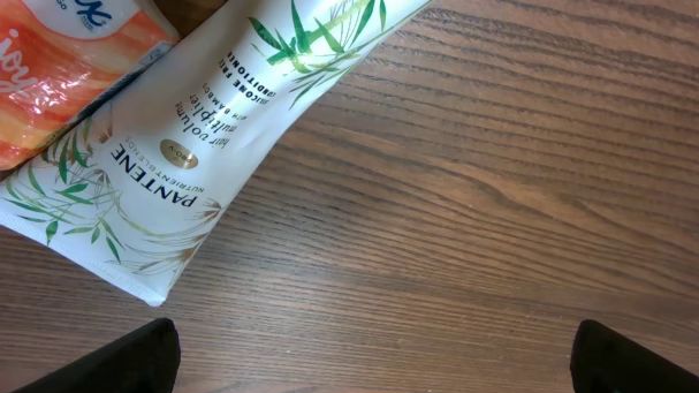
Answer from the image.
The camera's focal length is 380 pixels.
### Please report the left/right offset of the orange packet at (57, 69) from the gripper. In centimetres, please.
The side offset from the fingertips to the orange packet at (57, 69) works out to 9.7 cm left.

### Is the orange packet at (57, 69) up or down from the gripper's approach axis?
To aim directly at the orange packet at (57, 69), the end effector must shift, in its own frame, up.

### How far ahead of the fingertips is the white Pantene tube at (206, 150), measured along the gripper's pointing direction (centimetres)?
Measured along the approach axis, the fingertips are short of the white Pantene tube at (206, 150) by 4.9 cm.

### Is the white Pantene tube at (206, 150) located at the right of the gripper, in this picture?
no

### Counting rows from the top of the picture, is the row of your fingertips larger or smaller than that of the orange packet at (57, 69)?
The row number is larger for the fingertips.

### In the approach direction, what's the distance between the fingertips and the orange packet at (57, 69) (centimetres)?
Along where the gripper points, the separation between its tips and the orange packet at (57, 69) is 5.2 cm.

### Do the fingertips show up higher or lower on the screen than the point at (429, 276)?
In the camera image, the fingertips appear lower than the point at (429, 276).

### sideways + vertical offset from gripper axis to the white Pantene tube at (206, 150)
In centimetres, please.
The sideways and vertical offset from the gripper's axis to the white Pantene tube at (206, 150) is 5.4 cm left and 3.5 cm up.

